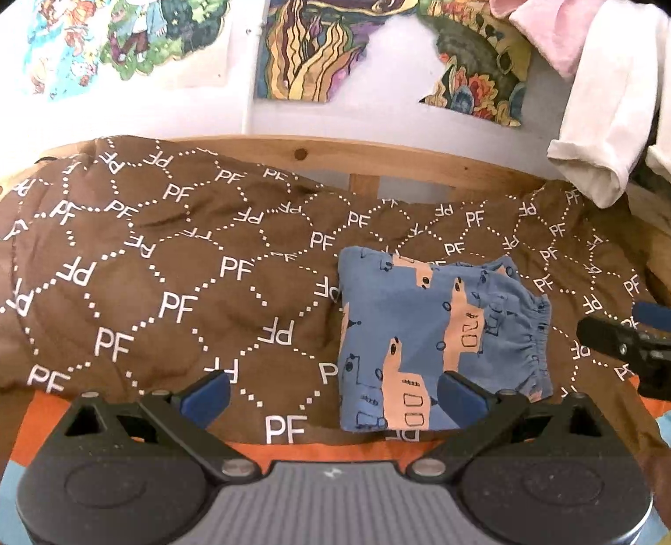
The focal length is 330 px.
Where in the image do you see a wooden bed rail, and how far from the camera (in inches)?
(374,159), 19.6 inches
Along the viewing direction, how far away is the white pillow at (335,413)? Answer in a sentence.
This image doesn't seem to have a white pillow in it.
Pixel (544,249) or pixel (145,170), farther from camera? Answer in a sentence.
Out of pixel (544,249) and pixel (145,170), the one further from the camera is pixel (544,249).
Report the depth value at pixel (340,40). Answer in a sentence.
Pixel (340,40) appears at a camera distance of 17.9 inches.
